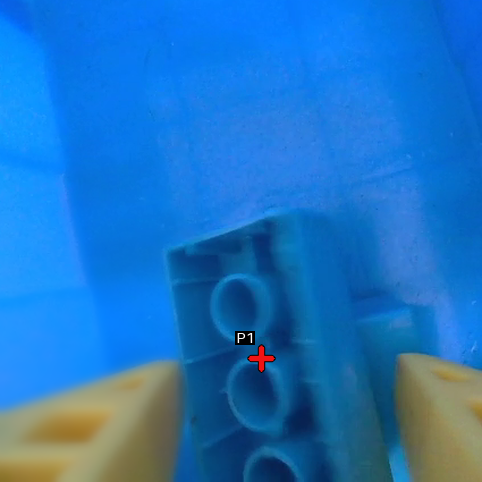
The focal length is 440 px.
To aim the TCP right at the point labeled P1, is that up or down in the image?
In the picture, up.

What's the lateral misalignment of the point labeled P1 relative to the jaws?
Around 0.2in left.

